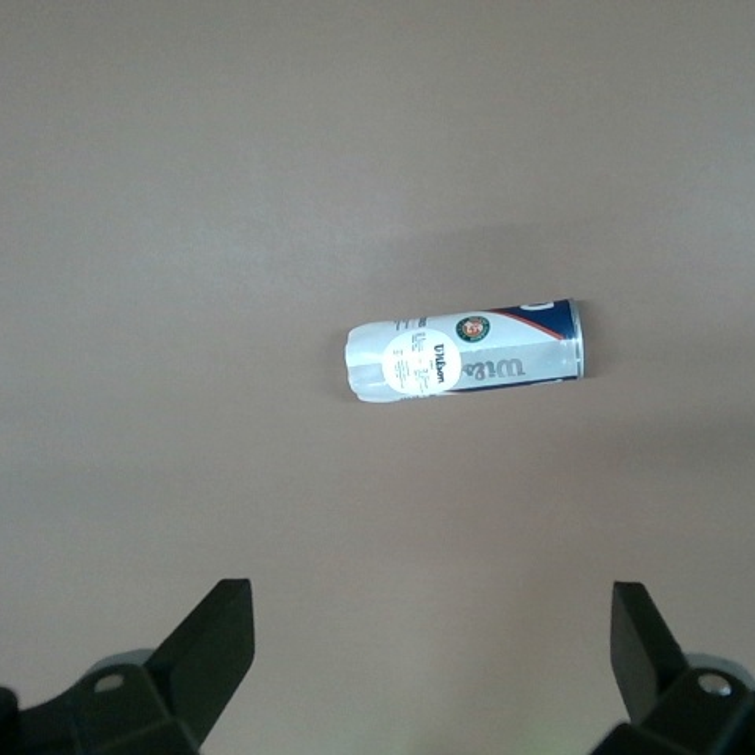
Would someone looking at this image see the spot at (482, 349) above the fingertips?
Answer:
yep
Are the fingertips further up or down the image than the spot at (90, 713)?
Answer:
up
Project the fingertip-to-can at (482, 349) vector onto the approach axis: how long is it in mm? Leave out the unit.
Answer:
376
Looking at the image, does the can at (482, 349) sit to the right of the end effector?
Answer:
yep
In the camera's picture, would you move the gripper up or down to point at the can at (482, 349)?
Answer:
up
